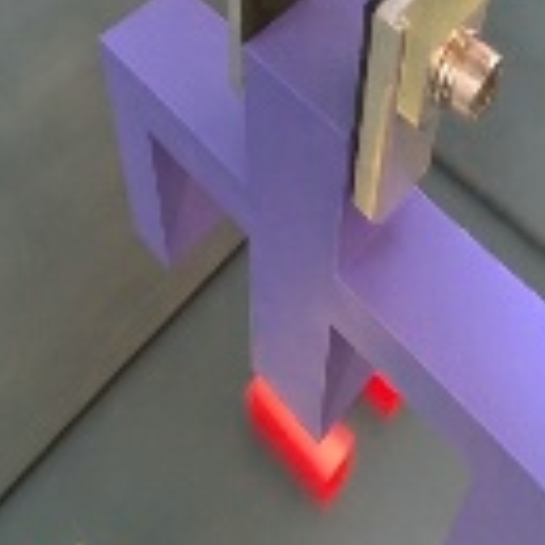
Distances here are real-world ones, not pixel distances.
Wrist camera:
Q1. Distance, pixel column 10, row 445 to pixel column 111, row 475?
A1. 0.063 m

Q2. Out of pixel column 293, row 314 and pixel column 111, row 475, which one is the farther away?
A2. pixel column 111, row 475

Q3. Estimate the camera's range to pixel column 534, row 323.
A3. 0.163 m

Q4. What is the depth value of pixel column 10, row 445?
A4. 0.407 m

